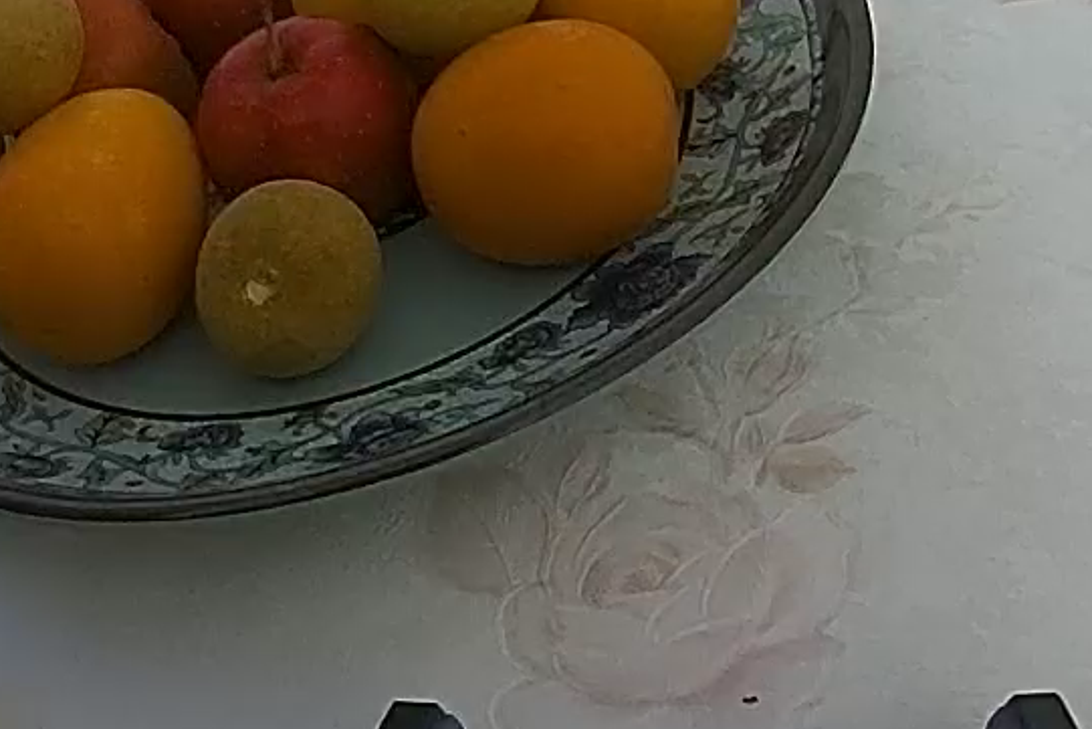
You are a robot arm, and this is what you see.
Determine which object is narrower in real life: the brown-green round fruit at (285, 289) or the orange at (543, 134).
the brown-green round fruit
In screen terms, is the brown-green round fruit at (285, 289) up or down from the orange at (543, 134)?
down
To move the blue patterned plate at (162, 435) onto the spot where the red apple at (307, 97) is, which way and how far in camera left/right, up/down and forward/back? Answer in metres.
right 0.017 metres, then up 0.043 metres, then forward 0.005 metres
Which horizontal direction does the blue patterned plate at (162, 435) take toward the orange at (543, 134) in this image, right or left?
right
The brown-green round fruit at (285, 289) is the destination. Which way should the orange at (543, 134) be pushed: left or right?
left
